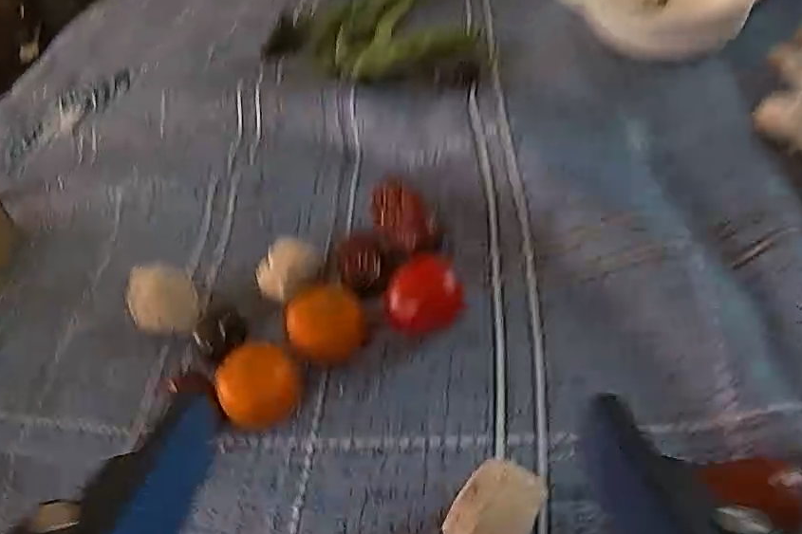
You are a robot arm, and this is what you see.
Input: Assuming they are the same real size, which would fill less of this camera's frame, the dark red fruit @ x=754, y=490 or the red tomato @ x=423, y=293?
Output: The red tomato.
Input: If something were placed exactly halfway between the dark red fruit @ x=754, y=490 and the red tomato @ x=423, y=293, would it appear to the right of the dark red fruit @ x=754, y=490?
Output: No.
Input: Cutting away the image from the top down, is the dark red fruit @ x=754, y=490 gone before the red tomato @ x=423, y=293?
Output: No.
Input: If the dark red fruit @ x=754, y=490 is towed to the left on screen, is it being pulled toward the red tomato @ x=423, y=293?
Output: Yes.
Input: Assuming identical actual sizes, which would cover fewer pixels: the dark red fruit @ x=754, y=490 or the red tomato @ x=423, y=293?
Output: The red tomato.
